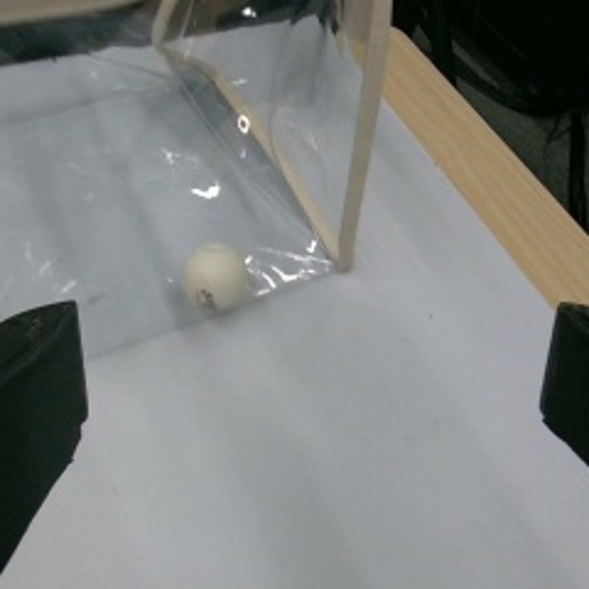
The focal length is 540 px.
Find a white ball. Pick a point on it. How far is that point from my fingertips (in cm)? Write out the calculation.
Where the fingertips would meet: pixel (311, 324), depth ≈ 11.2 cm
White ball: pixel (217, 290), depth ≈ 32.6 cm
Forward = object depth − fingertip depth = 32.6 − 11.2 = 21.4 cm
Right of the fingertips ≈ -4.0 cm
Down from the fingertips ≈ -0.8 cm
Straight-line distance = √(forward² + right² + down²) = √(21.4² + (-4.0)² + (-0.8)²) = 21.8 cm
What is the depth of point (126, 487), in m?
0.267
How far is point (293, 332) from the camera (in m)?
0.325
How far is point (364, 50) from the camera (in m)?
0.246
